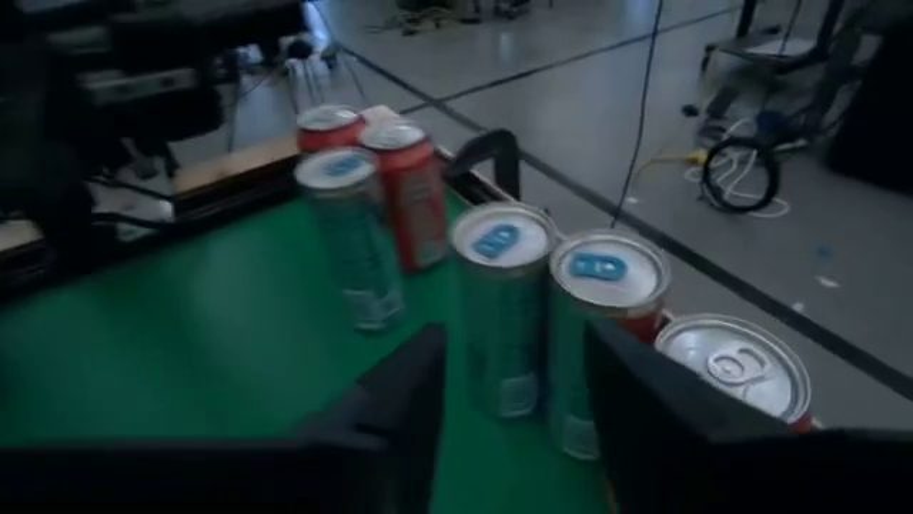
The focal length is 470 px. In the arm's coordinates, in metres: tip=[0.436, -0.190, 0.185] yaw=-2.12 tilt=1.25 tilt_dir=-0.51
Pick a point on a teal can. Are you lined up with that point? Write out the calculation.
Teal can: pixel (607, 266)
Spot straight below the gripper: below the picture
Error right in the picture ≈ 0.050 m
Error up in the picture ≈ 0.089 m
Picture right, in the arm's axes = (cos(yaw), sin(yaw)) = (cos(-2.12), sin(-2.12)) = (-0.522, -0.853)
Picture up, in the arm's axes = (-sin(yaw), cos(yaw)) = (0.853, -0.522)
Move = error right × picture right + error up × picture up = 0.050 × (-0.522, -0.853) + 0.089 × (0.853, -0.522) = (0.050, -0.089) m
New position = tip + move = (0.436, -0.190) + (0.050, -0.089) = (0.486, -0.279) m
Distance to move = √(0.050² + (-0.089)²) = 0.102 m
Lined up (within 0.02 m)? 0.102 ≥ 0.02, so no
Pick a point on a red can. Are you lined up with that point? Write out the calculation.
Red can: pixel (394, 137)
Spot straight below the gripper: below the picture
Error right in the picture ≈ -0.070 m
Error up in the picture ≈ 0.267 m
Picture right, in the arm's axes = (cos(yaw), sin(yaw)) = (cos(-2.12), sin(-2.12)) = (-0.522, -0.853)
Picture up, in the arm's axes = (-sin(yaw), cos(yaw)) = (0.853, -0.522)
Move = error right × picture right + error up × picture up = -0.070 × (-0.522, -0.853) + 0.267 × (0.853, -0.522) = (0.264, -0.080) m
New position = tip + move = (0.436, -0.190) + (0.264, -0.080) = (0.700, -0.270) m
Distance to move = √(0.264² + (-0.080)²) = 0.276 m
Lined up (within 0.02 m)? 0.276 ≥ 0.02, so no
